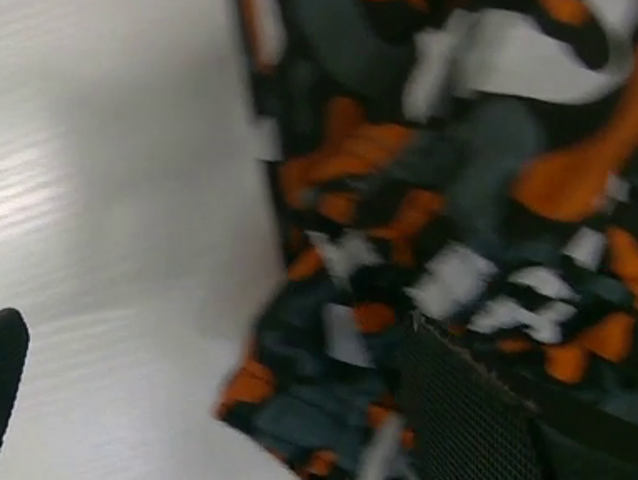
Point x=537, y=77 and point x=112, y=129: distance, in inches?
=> About 5.5 inches.
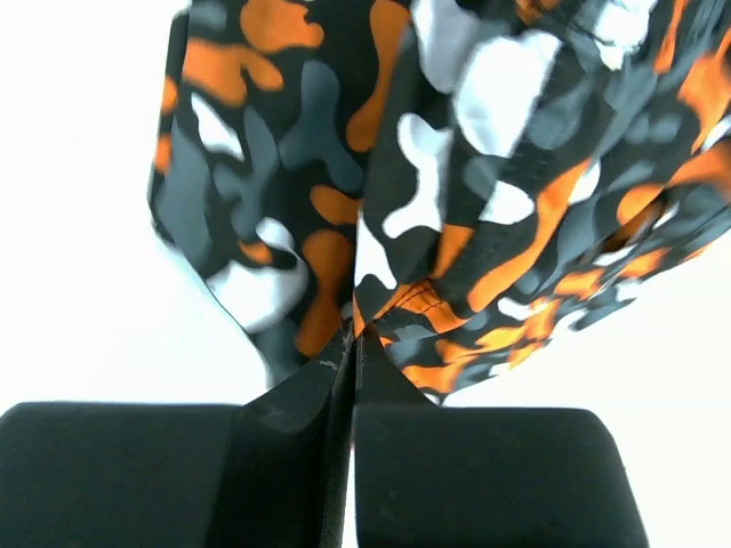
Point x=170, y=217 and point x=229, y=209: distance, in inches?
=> About 0.9 inches.
